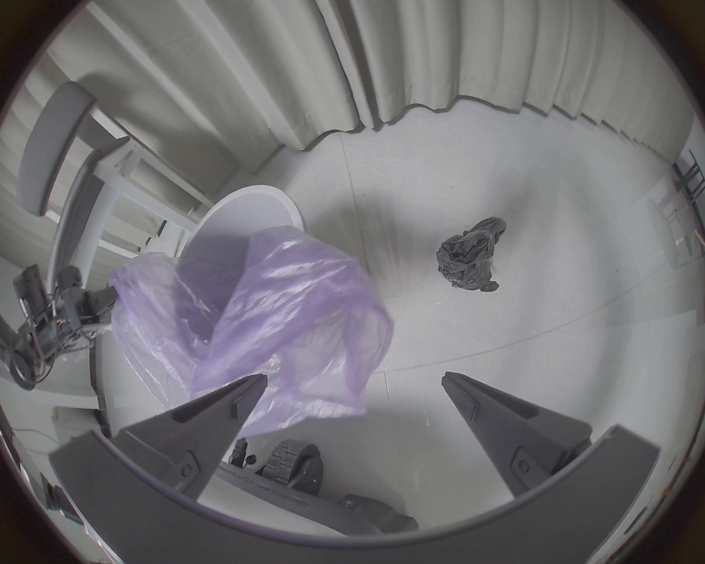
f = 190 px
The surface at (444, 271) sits 270 millimeters from the camera.
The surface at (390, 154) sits 466 millimeters from the camera.
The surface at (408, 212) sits 405 millimeters from the camera.
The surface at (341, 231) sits 437 millimeters from the camera.
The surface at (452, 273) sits 255 millimeters from the camera.
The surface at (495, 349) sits 288 millimeters from the camera.
